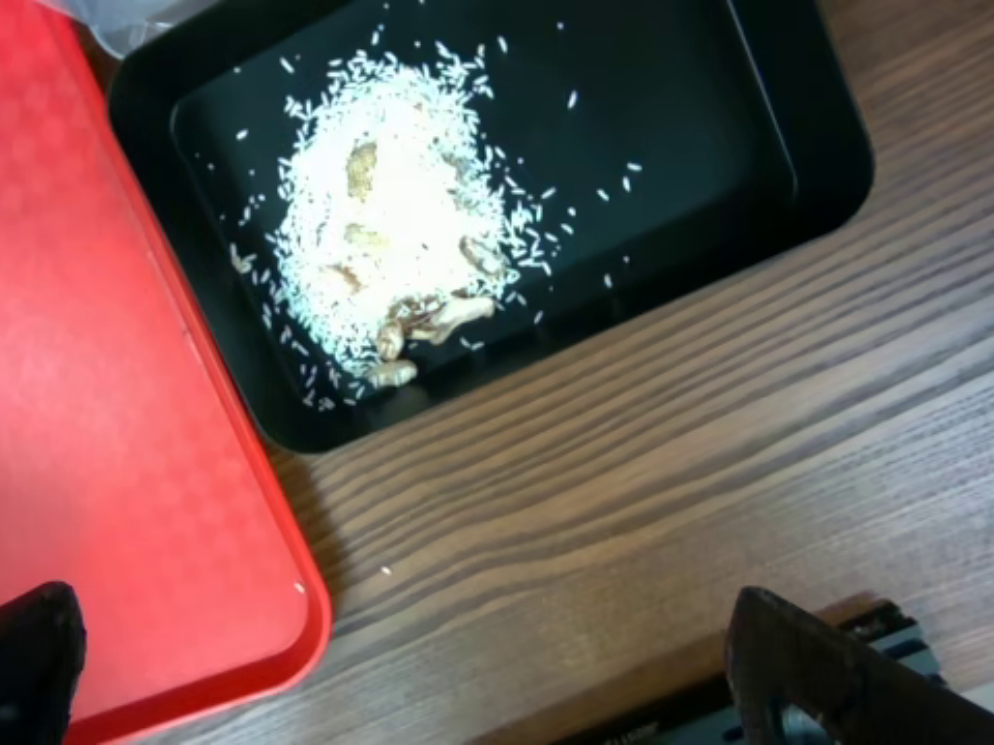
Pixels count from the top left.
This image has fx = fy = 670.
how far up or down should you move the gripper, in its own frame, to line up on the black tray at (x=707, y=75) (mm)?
68mm up

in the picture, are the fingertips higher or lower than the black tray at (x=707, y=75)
lower

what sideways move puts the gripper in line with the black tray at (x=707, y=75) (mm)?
129mm right

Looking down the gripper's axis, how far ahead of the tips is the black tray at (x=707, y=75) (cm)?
24.4cm

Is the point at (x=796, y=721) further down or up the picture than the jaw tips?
down

